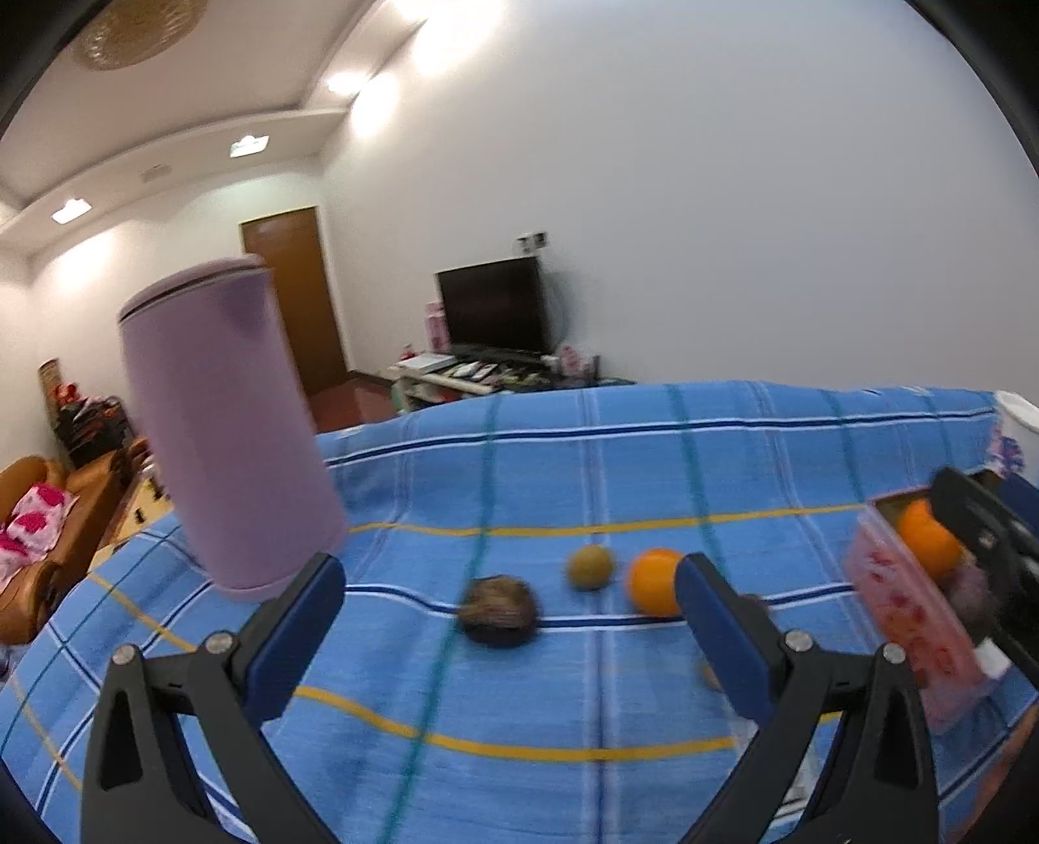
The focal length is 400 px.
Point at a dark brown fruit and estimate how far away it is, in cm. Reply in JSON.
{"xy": [497, 611], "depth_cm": 18.9}
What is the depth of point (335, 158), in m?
2.910
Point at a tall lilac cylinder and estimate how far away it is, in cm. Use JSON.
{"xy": [227, 429], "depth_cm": 20.3}
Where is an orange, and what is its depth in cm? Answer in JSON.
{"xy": [652, 582], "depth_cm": 18.6}
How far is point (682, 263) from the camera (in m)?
1.208
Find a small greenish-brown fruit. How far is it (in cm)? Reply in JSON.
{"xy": [589, 567], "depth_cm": 21.7}
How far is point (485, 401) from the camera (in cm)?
35.7
